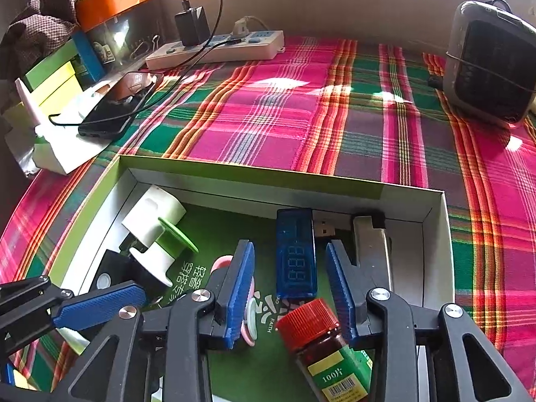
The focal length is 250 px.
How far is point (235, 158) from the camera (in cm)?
20.9
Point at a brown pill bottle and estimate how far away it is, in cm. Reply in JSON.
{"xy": [337, 373], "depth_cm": 8.0}
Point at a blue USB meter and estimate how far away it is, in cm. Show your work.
Location: (294, 228)
Edge pixels: (276, 254), (314, 253)
Size in the image = √((314 - 276)² + (254 - 253)²) = 38 px
Physical size ≈ 2.1 cm
Depth = focal length × physical size / size in the image = 250 × 2.1 / 38 = 13.8 cm
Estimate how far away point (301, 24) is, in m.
0.415
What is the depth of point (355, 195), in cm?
14.5
